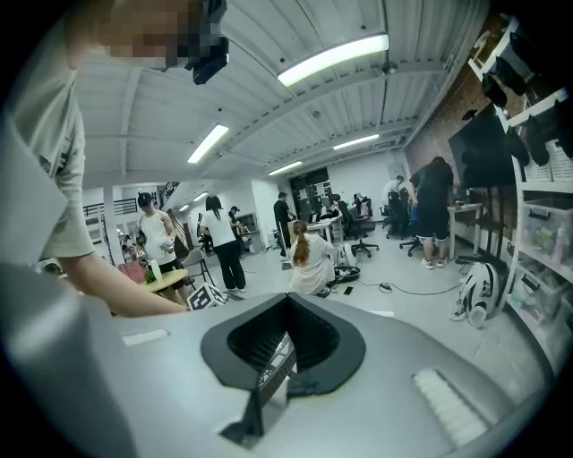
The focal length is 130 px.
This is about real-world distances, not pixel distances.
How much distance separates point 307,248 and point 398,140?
460.8cm

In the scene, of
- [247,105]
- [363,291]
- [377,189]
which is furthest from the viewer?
[377,189]

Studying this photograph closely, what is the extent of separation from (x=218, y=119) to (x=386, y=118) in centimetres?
355.8

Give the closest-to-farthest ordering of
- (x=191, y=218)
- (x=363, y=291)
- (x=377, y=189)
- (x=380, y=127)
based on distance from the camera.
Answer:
1. (x=363, y=291)
2. (x=380, y=127)
3. (x=377, y=189)
4. (x=191, y=218)

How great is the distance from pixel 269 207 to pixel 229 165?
6.300ft

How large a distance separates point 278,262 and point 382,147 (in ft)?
14.999

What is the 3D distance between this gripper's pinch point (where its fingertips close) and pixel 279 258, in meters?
3.288

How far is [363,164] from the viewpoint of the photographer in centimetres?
381.3

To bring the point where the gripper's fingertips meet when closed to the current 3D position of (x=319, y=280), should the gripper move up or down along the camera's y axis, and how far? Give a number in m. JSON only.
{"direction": "down", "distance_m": 0.488}

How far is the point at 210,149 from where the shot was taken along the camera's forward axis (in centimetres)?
256.0

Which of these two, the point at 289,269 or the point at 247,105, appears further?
the point at 289,269

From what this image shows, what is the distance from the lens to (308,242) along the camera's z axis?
138.1 centimetres

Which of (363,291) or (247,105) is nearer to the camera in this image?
(363,291)

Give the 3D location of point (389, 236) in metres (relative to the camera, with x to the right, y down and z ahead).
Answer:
(2.458, 0.202, 2.859)

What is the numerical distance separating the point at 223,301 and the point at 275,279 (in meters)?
2.091

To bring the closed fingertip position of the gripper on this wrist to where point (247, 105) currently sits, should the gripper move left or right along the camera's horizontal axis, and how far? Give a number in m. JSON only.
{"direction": "left", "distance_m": 0.614}

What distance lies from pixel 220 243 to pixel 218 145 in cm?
223.3

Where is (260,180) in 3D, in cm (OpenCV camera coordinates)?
(-92.8, -165.7, 447.2)

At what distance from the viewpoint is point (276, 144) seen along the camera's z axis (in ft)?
10.275

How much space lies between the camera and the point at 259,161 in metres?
3.939

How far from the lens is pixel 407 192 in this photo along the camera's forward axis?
94.72 inches

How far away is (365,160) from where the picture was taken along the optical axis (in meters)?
3.749

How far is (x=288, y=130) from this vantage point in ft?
8.453

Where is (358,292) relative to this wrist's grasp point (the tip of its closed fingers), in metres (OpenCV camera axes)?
(0.830, 0.692, 1.288)

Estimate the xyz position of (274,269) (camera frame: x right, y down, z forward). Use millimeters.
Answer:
(-276, 844, 2686)

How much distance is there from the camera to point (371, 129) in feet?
8.692
